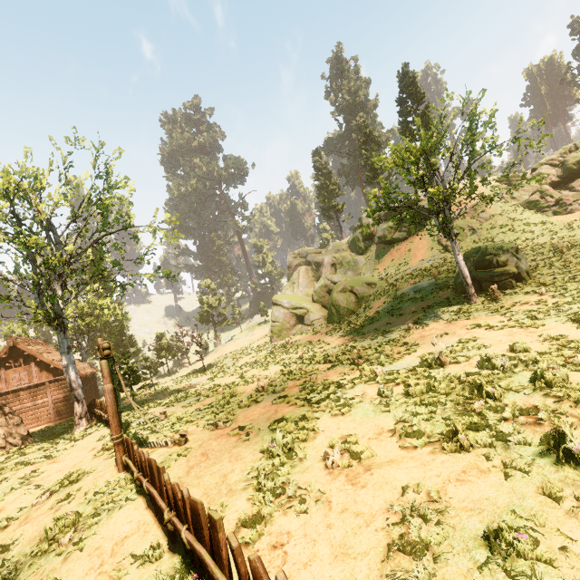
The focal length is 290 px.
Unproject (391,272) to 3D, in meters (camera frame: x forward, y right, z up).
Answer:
(30.97, 10.89, 1.89)

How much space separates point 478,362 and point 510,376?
60.7 inches

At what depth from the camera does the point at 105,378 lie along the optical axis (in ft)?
28.3

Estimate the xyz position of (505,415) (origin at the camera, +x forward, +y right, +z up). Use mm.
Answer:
(5574, 4137, -2413)

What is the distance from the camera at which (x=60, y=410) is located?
2581cm

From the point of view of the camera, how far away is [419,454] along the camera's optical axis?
17.9 ft

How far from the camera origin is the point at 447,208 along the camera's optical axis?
14.9 m

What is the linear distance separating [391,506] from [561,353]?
688cm

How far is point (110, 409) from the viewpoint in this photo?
8359 mm

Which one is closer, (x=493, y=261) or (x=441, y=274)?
(x=493, y=261)

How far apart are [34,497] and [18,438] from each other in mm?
10211

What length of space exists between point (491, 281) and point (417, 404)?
1206 centimetres

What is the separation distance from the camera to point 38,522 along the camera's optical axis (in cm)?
720

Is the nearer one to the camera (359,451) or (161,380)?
(359,451)

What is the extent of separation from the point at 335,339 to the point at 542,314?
1191 cm

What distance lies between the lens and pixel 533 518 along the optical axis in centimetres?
352

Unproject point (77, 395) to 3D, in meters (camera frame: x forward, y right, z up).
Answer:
(15.98, -11.71, -5.82)

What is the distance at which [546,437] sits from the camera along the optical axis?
4.64 meters

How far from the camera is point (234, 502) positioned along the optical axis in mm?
5863

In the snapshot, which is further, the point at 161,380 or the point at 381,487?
the point at 161,380

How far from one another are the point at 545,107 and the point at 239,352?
297 ft

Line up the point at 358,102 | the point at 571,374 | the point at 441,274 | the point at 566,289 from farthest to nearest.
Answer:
the point at 358,102 → the point at 441,274 → the point at 566,289 → the point at 571,374

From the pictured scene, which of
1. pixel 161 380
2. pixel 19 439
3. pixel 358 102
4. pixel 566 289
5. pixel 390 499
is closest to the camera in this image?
pixel 390 499
